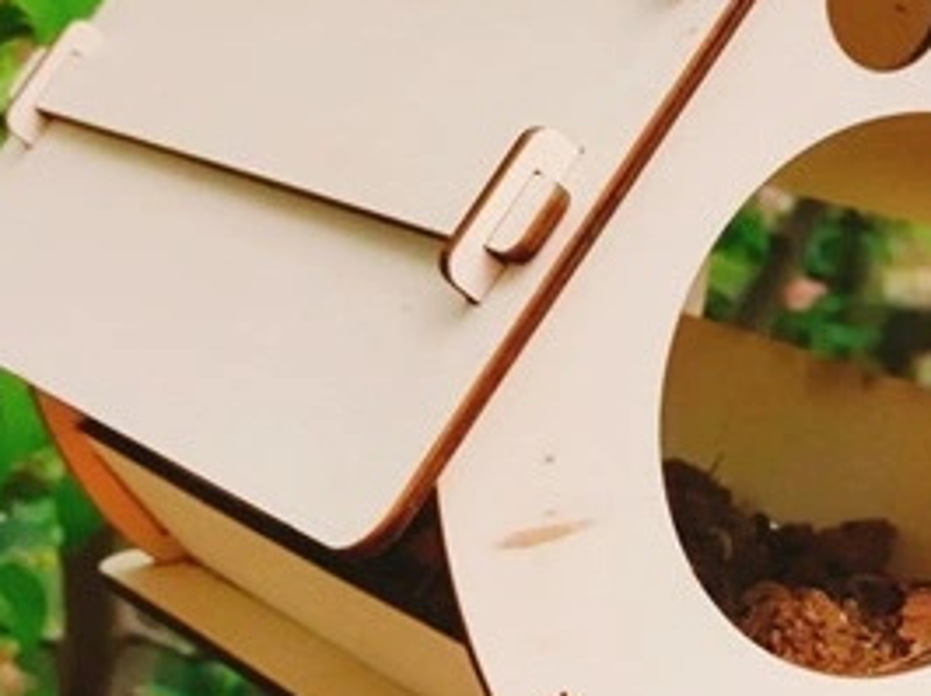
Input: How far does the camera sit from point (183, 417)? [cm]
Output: 51 cm
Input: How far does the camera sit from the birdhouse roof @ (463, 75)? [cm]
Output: 51 cm
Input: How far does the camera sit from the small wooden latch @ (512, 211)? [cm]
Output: 47 cm
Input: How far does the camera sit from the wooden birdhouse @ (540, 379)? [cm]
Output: 49 cm
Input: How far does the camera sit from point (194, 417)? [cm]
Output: 51 cm
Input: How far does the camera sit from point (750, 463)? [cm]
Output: 79 cm
